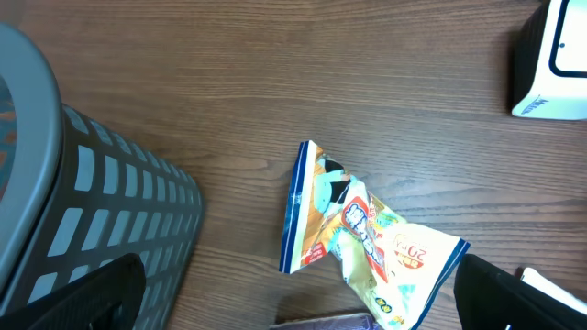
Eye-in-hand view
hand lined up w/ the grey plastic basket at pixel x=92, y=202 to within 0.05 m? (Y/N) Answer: N.
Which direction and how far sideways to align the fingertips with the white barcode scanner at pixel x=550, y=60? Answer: Laterally, the white barcode scanner at pixel x=550, y=60 lies away from the gripper tips by 25.9 cm right.
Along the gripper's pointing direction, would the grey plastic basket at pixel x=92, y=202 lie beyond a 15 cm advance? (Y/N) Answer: N.
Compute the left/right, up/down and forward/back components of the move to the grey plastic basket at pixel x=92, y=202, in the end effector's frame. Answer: The TCP reaches the grey plastic basket at pixel x=92, y=202 after a tool-frame translation of 12.1 cm left, 2.5 cm down and 7.8 cm forward.
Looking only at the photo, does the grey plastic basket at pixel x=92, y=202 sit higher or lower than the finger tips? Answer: In the photo, the grey plastic basket at pixel x=92, y=202 appears higher than the finger tips.
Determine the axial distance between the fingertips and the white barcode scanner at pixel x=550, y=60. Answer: Only counting the approach direction, the white barcode scanner at pixel x=550, y=60 is forward of the fingertip plane by 24.6 cm.
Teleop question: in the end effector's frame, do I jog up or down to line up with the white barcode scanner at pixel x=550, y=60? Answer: For pointing at the white barcode scanner at pixel x=550, y=60, the required vertical shift in gripper coordinates is up.
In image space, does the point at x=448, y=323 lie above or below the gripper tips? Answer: In the 2D image, the point at x=448, y=323 is below the gripper tips.
